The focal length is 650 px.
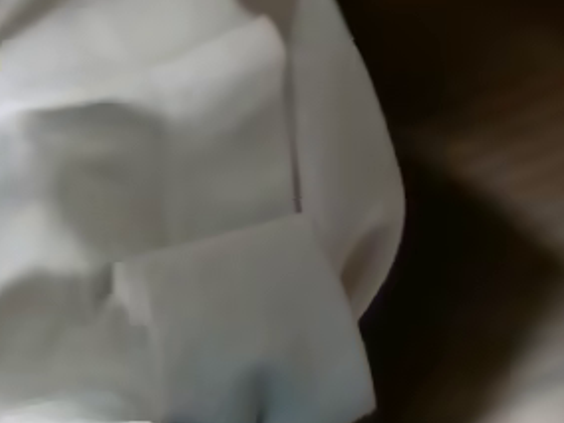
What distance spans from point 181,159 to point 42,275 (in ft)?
0.175

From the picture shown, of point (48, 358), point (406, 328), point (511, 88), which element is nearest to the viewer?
point (511, 88)

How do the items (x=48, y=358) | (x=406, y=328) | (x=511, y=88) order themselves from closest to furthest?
(x=511, y=88) < (x=406, y=328) < (x=48, y=358)

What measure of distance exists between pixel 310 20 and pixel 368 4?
0.035 ft

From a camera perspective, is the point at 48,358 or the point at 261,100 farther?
the point at 48,358

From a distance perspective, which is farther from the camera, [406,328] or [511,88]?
[406,328]

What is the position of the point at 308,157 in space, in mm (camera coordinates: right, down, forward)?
(5, -10, 120)

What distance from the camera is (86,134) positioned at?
0.138 meters

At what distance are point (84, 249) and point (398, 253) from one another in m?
0.072

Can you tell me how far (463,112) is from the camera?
117 millimetres

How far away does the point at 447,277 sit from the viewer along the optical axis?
13.0 cm

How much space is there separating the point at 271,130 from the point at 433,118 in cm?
3.0

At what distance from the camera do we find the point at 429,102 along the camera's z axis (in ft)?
0.388

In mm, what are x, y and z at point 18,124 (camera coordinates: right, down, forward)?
(-60, -20, 144)

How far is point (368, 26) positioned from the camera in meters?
0.116

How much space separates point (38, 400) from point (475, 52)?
0.139 m

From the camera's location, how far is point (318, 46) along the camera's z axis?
0.385 ft

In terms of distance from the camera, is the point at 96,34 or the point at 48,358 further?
the point at 48,358

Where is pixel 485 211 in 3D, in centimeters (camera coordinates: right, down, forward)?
(3.8, 0.0, 12.3)

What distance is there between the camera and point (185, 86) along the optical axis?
0.126 metres

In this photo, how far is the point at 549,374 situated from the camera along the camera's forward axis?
0.429 ft

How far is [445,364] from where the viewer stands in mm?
136

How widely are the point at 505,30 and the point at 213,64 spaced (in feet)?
0.174
